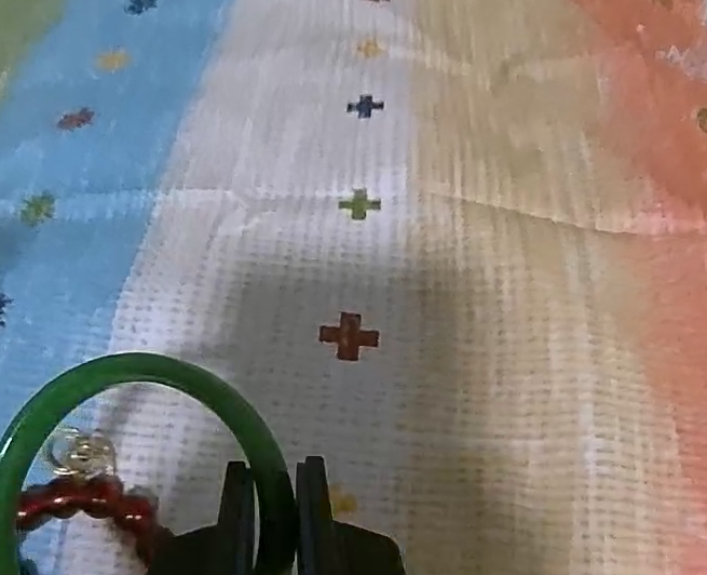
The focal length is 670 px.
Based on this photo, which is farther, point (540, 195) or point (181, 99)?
point (181, 99)

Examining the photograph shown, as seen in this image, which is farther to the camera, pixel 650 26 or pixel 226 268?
pixel 650 26

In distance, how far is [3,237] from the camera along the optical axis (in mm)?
258

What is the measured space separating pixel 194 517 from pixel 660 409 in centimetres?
15.9

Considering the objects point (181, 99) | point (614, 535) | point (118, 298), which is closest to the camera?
point (614, 535)

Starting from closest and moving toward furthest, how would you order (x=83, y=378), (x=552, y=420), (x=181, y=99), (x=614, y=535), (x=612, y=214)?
(x=83, y=378) < (x=614, y=535) < (x=552, y=420) < (x=612, y=214) < (x=181, y=99)

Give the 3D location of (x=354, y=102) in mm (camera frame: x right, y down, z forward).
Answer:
(1, -86, 300)

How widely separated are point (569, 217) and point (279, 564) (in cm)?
19.6

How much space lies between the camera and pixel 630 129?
295 millimetres

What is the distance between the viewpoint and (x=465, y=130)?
28.9 cm

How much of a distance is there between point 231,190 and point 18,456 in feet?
0.548

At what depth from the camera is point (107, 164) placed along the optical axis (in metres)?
0.281

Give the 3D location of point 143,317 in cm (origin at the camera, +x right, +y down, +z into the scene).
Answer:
(-7.6, 1.0, 23.1)

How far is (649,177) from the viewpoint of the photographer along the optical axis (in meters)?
0.275

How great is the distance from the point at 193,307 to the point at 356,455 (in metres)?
0.080

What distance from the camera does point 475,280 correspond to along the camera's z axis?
24.0 centimetres

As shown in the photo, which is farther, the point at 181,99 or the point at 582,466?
the point at 181,99

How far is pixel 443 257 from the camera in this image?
24.5 cm

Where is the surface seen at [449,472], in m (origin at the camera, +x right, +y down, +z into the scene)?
(0.030, 0.056, 0.198)

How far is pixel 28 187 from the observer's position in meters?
0.275

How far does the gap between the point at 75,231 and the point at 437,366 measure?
0.156 meters

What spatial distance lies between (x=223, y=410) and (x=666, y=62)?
1.087ft

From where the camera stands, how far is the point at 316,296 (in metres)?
0.236
